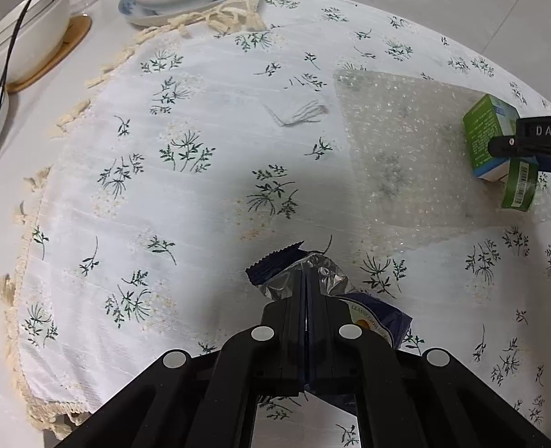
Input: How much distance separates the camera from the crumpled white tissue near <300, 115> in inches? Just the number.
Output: 9.0
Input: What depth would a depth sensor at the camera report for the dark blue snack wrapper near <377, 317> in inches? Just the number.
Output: 5.1
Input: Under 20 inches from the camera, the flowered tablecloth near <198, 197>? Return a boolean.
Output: True
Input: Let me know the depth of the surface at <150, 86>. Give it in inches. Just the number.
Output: 9.1
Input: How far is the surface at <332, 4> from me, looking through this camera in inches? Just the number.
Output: 11.9
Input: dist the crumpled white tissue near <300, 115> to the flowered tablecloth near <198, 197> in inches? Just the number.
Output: 4.3
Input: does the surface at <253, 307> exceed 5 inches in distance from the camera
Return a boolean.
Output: True
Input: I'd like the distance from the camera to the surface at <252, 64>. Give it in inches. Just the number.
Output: 9.7
